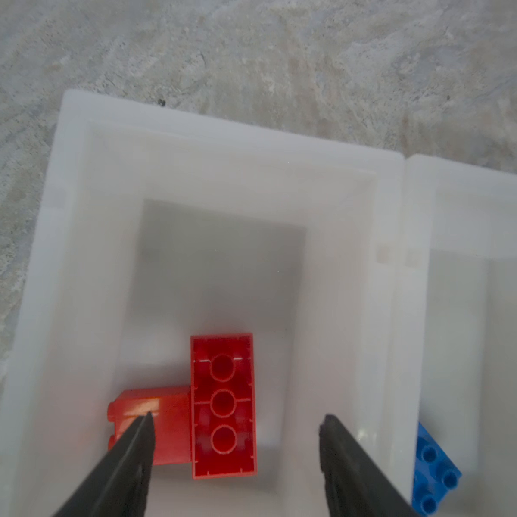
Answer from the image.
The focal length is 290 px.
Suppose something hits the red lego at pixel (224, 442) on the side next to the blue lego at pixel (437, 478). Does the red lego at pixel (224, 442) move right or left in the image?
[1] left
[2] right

[1]

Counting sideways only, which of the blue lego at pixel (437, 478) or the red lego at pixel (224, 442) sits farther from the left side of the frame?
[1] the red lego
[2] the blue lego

[2]

